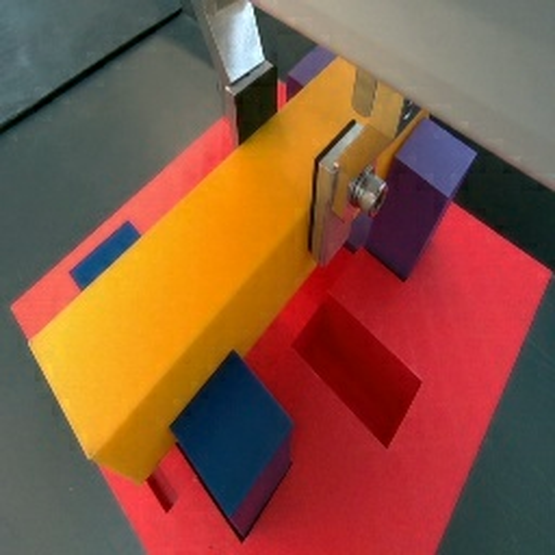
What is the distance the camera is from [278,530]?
0.484ft

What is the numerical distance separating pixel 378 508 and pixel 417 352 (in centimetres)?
6.4

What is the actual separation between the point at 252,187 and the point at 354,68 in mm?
74

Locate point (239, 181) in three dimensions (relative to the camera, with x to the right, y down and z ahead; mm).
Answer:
(-12, -26, 124)

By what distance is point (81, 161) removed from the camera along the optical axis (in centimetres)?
32.9

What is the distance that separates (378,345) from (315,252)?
3.20 inches

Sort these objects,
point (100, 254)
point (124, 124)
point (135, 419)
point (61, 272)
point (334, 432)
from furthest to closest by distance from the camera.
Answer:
1. point (124, 124)
2. point (61, 272)
3. point (334, 432)
4. point (100, 254)
5. point (135, 419)

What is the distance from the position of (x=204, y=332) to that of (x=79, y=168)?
0.969ft

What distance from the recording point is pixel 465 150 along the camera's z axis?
0.167 metres

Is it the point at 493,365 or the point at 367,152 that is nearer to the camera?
the point at 367,152

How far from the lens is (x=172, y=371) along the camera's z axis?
0.096 metres

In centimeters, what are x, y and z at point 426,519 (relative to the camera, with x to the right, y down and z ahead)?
(6.8, 8.0, 14.8)

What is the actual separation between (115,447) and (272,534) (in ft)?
0.282

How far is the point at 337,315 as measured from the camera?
20.4 centimetres

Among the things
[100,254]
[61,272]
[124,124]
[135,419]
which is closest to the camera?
[135,419]

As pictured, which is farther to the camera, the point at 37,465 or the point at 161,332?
the point at 37,465

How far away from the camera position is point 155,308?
0.101 metres

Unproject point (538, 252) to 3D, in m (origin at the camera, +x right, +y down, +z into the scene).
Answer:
(0.211, -0.015, 0.264)

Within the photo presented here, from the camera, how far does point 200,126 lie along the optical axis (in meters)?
0.348

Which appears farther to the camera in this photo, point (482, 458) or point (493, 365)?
point (482, 458)

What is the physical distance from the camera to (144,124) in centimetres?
35.1

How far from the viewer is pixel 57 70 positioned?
1.216 feet

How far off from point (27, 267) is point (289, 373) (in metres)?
0.238
